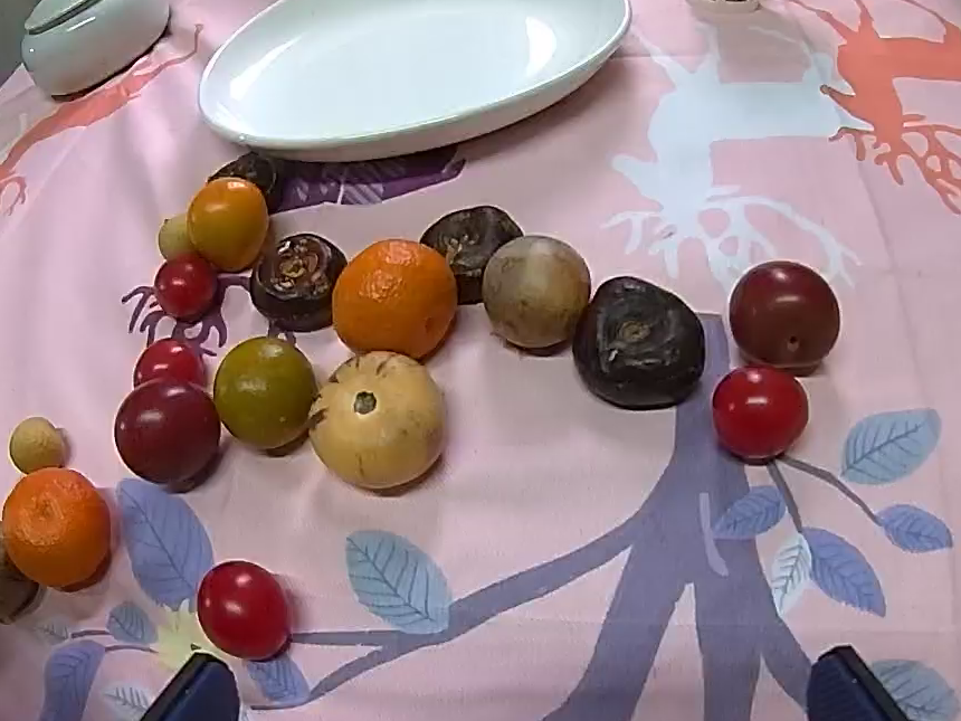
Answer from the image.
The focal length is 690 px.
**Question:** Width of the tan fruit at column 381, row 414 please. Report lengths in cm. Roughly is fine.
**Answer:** 4 centimetres.

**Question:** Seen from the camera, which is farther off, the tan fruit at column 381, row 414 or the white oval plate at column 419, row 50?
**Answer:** The white oval plate.

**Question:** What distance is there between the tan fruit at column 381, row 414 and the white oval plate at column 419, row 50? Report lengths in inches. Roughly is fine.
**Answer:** 11 inches.

